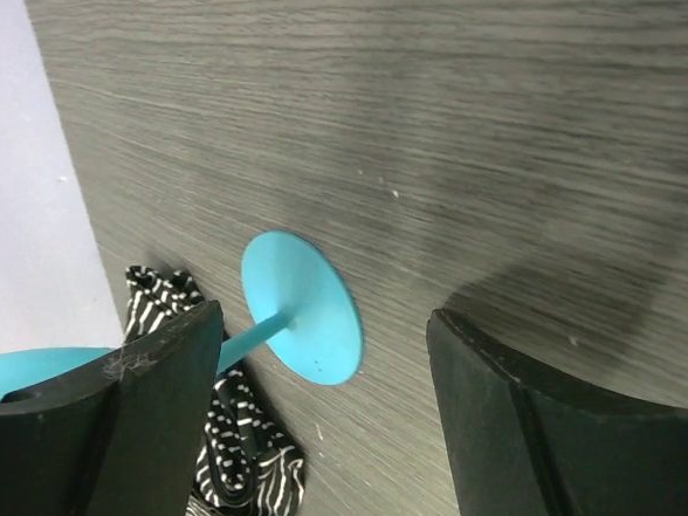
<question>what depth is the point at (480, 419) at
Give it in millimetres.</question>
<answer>104</answer>
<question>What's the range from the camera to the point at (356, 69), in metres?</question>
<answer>0.135</answer>
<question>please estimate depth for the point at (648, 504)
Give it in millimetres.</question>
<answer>55</answer>
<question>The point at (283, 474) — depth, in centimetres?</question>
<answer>26.4</answer>
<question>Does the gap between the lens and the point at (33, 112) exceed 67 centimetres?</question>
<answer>No</answer>
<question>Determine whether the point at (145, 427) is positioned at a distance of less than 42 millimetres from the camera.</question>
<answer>No</answer>
